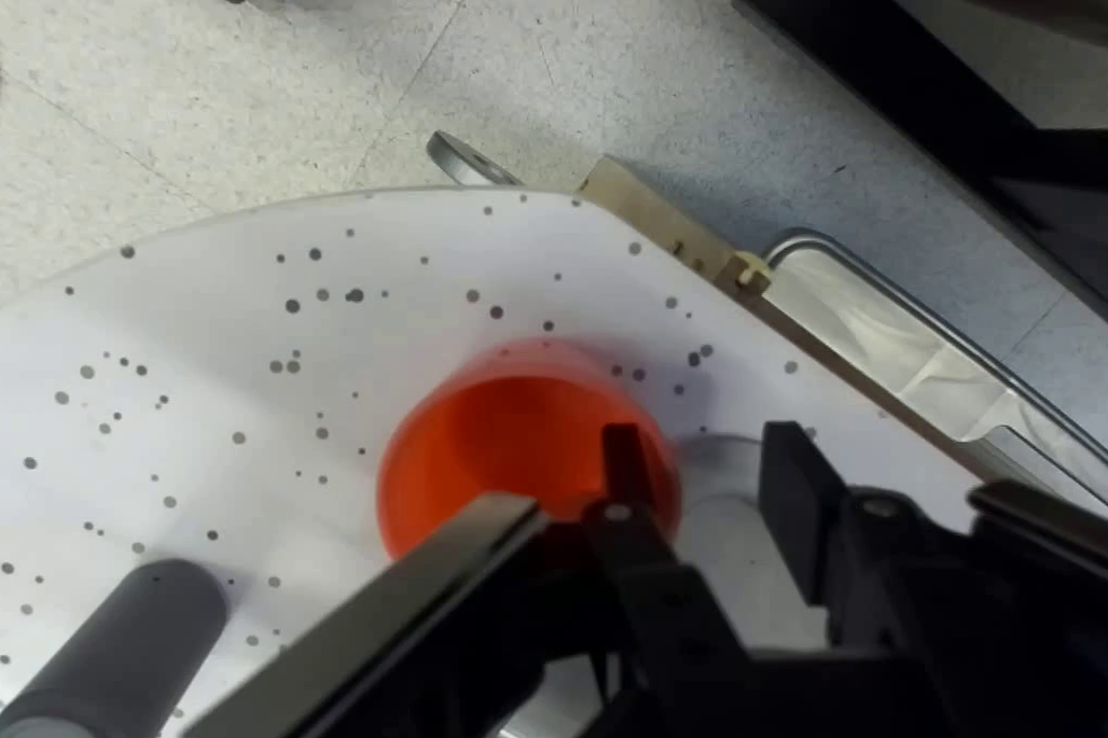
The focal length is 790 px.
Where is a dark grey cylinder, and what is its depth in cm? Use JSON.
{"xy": [79, 725], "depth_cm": 14.9}
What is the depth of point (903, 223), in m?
0.74
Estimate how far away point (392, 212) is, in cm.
17.1
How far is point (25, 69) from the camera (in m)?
0.68
